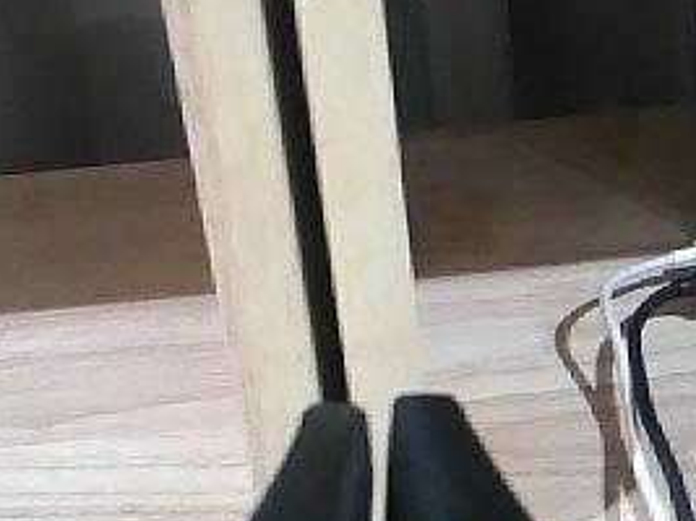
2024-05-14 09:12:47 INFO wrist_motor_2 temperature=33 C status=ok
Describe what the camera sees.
Pale wooden pieces with a dark gap between them rise from a light wood-grain surface, and the dark tips of a gripper are at the bottom of the view. A white cable and a black cable curve along the right side. The background is dark, with a shaded brown band below it.
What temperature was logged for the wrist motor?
33 C
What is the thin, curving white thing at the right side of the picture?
A white cable
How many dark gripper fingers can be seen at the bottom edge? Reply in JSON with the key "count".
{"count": 2}
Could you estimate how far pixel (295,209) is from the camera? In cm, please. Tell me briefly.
Looks like 24.8 cm.
